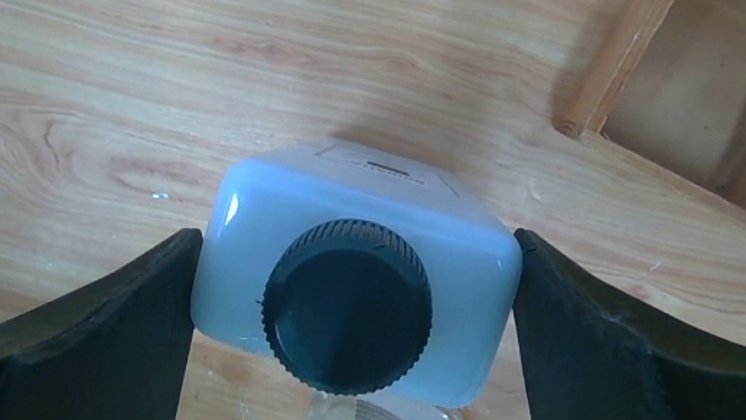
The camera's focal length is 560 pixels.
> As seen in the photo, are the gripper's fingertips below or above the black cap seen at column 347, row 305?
above
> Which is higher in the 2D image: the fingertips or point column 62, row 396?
the fingertips
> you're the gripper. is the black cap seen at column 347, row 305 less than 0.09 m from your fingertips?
yes
